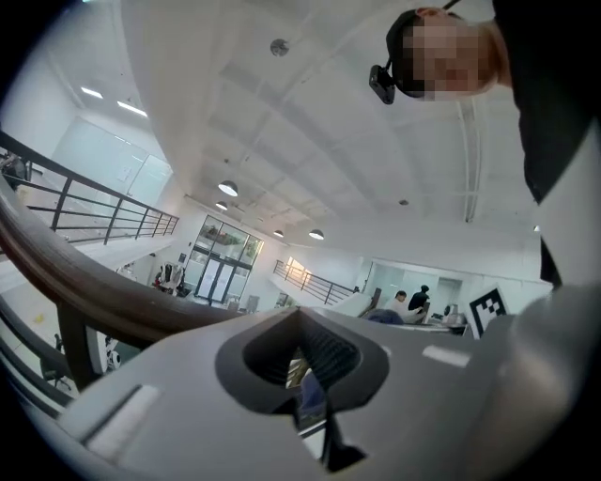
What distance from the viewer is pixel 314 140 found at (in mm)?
2474

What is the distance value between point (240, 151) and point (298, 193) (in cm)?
226.7

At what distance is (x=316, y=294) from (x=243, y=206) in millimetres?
5017

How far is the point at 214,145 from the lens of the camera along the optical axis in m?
3.324

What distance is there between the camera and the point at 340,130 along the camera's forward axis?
2155 millimetres

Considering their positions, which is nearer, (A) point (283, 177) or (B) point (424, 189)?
(B) point (424, 189)

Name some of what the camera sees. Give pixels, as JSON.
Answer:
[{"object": "rail", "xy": [93, 292]}]

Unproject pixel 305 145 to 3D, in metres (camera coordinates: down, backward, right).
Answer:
(-2.181, -2.831, 0.119)

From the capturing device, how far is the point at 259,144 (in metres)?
3.144

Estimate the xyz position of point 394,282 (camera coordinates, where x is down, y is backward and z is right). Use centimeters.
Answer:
(151.9, -465.7, 354.5)

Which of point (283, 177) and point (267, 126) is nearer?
point (267, 126)

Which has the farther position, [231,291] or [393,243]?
[231,291]

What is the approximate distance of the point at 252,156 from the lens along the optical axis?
356.9 centimetres

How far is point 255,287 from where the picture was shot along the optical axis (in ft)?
25.140

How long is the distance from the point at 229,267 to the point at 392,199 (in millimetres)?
7759

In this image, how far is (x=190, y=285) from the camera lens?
5848 millimetres

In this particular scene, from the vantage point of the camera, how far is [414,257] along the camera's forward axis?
10.167ft

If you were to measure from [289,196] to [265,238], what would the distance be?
3502 millimetres
